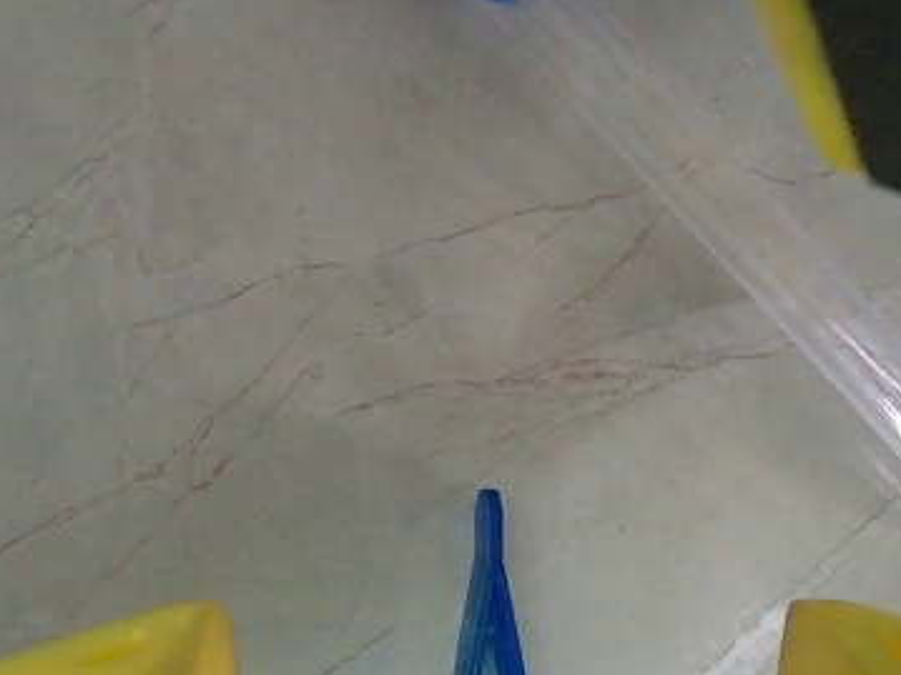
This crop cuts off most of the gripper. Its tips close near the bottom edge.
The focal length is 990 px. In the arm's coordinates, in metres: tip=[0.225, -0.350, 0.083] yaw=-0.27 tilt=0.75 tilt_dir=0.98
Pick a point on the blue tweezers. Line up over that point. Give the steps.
Blue tweezers: at (488, 555)
Where the gripper would land: (394, 610)
Gap right in the picture ≈ 0.014 m
Gap up in the picture ≈ 0.008 m
Picture right, in the arm's axes = (cos(yaw), sin(yaw)) = (cos(-0.27), sin(-0.27)) = (0.964, -0.267)
Picture up, in the arm's axes = (-sin(yaw), cos(yaw)) = (0.267, 0.964)
Move = gap right · picture right + gap up · picture up = 0.014 · (0.964, -0.267) + 0.008 · (0.267, 0.964) = (0.016, 0.004) m
Target = tip + move = (0.225, -0.350) + (0.016, 0.004) = (0.241, -0.346) m
Length of the move = √(0.016² + 0.004²) = 0.016 m
Lined up already (within 0.02 m)? 0.016 < 0.02, so yes
